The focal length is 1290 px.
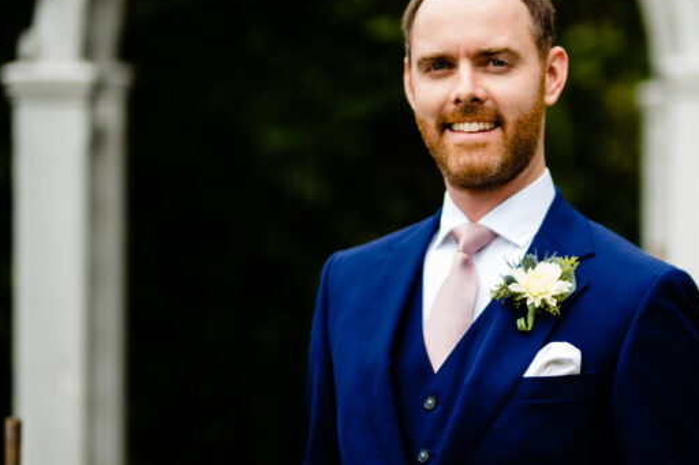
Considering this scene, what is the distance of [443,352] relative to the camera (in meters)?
1.88

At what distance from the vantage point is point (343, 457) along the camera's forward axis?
6.48ft

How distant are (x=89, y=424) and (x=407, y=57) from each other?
7.90ft

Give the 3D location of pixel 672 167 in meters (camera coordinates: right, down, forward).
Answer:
(0.99, -0.20, 3.89)

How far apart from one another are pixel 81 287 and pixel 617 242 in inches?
96.3

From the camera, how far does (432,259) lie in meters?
2.01

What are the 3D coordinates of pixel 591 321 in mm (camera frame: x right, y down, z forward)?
(340, 125, 1795)

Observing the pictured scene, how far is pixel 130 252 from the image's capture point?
6709 millimetres

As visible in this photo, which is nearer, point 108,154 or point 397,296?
point 397,296

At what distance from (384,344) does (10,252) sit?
14.6 feet

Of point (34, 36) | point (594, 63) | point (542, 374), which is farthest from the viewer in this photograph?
point (594, 63)

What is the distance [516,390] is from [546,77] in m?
0.48

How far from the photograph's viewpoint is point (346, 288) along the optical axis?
2088 millimetres

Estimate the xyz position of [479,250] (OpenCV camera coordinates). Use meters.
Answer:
(0.20, 0.03, 1.93)

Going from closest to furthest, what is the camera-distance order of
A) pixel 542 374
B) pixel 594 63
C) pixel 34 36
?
pixel 542 374 → pixel 34 36 → pixel 594 63

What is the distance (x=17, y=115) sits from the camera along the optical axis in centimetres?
406

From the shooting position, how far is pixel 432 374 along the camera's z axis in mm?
1870

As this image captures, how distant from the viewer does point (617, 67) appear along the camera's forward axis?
23.8ft

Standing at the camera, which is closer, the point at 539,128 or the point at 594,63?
the point at 539,128

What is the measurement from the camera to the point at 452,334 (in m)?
1.88

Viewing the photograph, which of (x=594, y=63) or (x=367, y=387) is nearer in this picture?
(x=367, y=387)

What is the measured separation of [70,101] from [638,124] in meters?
4.60

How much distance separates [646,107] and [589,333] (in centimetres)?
282
